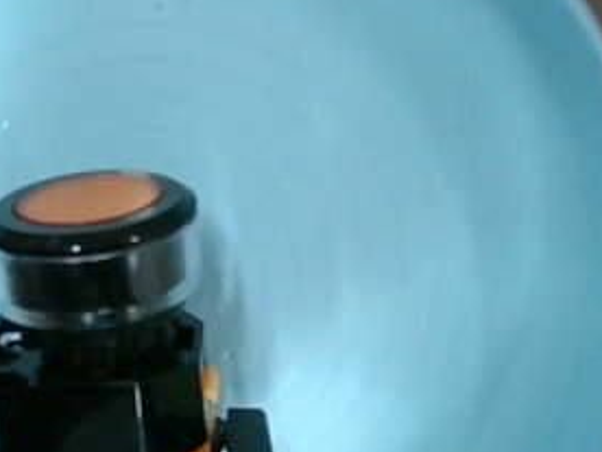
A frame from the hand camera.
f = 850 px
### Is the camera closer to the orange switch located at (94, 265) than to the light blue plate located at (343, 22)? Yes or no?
yes

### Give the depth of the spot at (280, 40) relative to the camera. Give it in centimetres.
about 16.0 cm

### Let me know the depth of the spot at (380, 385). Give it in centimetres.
about 17.9 cm

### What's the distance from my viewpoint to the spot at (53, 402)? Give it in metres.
about 0.132 m

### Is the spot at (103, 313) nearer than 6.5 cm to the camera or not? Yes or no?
no

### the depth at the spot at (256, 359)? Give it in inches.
about 6.9 in

